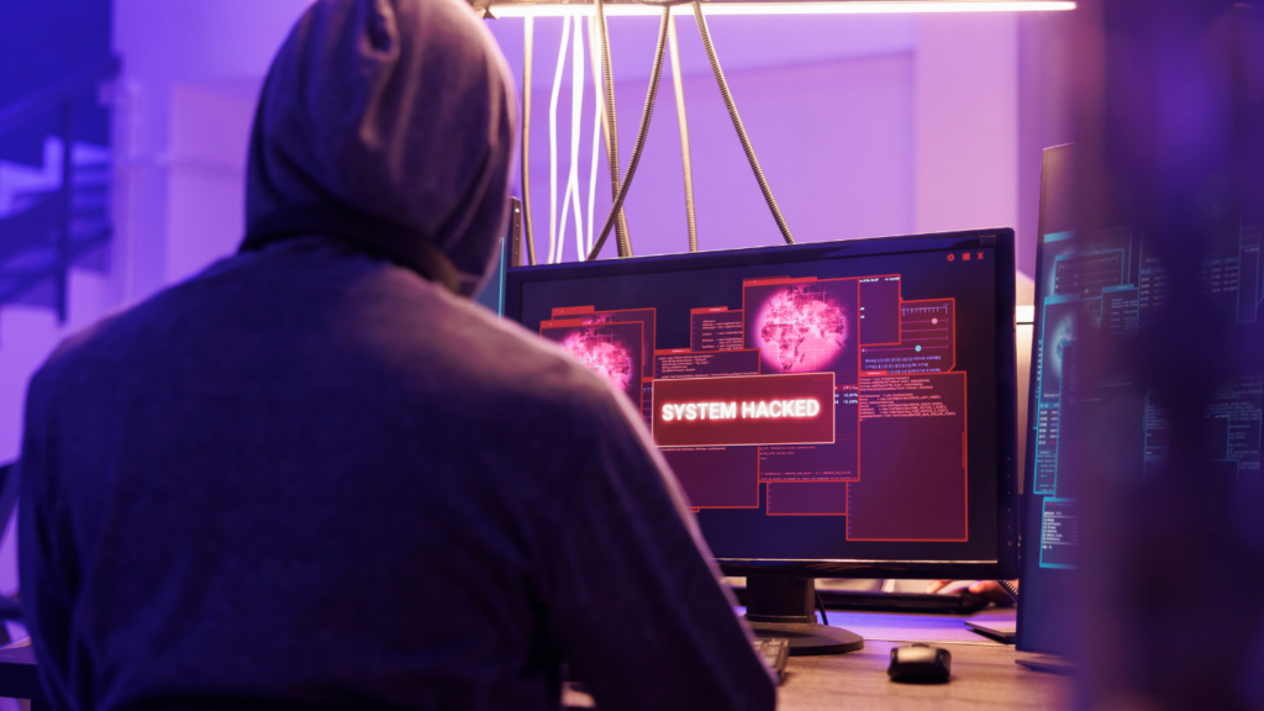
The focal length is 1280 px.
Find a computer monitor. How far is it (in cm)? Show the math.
Position in the image: (815, 396)
Opposite edges: (505, 283), (1012, 468)
Size in the image = sqrt((1012 - 505)^2 + (468 - 283)^2) = 540 px
Real size: about 53.0 cm
Distance from the camera = focal length * real size / size in the image = 1280 * 53.0 / 540 = 125.6 cm
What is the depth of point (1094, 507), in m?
0.524
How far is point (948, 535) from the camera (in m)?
1.194
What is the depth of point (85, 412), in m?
0.804
